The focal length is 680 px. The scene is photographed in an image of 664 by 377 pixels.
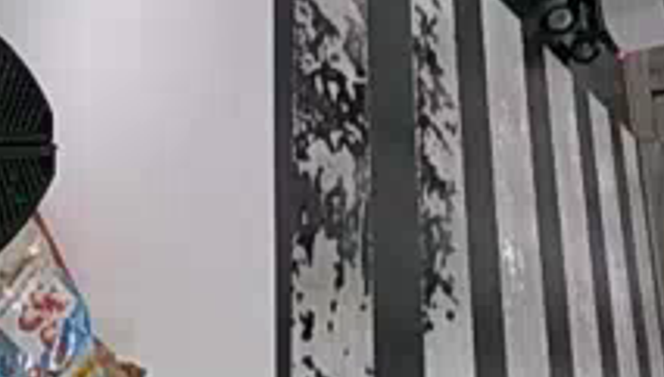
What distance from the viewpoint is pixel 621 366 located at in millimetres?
4477

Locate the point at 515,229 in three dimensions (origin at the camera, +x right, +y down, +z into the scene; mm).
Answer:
(829, 179, 3215)

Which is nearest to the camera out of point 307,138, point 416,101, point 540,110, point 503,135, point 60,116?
point 60,116

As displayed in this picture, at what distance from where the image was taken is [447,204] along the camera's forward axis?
2611mm

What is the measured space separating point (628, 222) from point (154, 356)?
534.2 centimetres

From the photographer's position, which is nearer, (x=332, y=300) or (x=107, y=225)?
(x=107, y=225)

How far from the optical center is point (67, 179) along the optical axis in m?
0.355

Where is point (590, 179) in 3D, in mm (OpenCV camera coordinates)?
(1625, -68, 4482)

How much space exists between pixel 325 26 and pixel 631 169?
169.46 inches

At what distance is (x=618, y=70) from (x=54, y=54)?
19.898 feet

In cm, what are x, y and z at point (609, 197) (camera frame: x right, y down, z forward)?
(187.5, 5.4, 483.9)

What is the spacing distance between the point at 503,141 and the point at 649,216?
3.345m

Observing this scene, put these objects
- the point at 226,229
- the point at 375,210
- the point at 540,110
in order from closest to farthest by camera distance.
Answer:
the point at 226,229 < the point at 375,210 < the point at 540,110

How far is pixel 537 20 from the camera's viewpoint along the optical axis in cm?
401.1

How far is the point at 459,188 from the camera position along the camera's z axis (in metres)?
2.723

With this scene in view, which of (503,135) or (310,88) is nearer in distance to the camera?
(310,88)

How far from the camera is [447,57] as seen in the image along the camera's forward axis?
279.6 centimetres

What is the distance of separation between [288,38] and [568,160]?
272.4 cm

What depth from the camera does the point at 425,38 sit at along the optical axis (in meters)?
2.641

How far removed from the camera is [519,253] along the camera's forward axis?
3.193 metres

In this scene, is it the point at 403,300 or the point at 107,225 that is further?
the point at 403,300

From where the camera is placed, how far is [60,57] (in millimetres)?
359

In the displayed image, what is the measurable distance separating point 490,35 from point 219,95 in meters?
3.002
